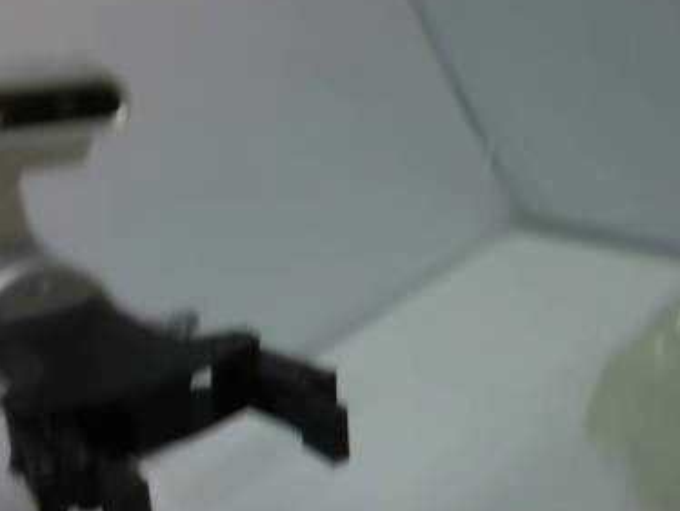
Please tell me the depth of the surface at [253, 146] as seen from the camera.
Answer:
87.5 centimetres
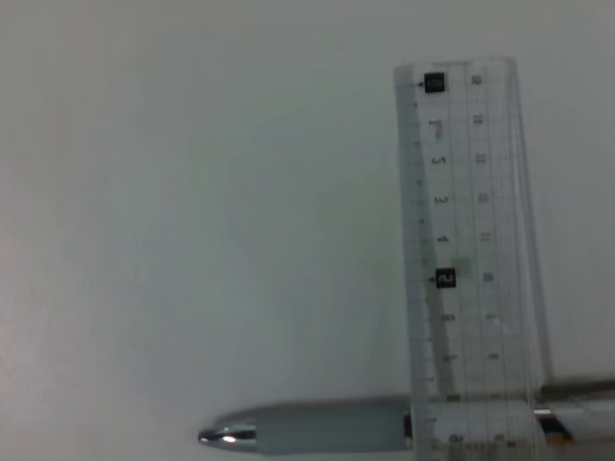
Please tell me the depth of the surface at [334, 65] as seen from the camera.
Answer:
18.8 centimetres
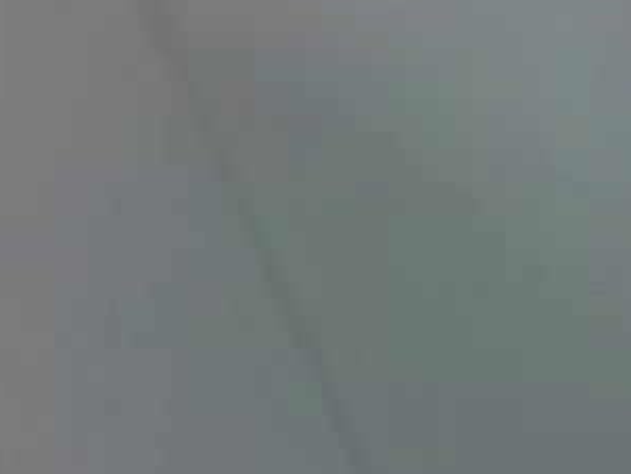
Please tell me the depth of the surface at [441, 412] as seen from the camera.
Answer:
53.2 centimetres
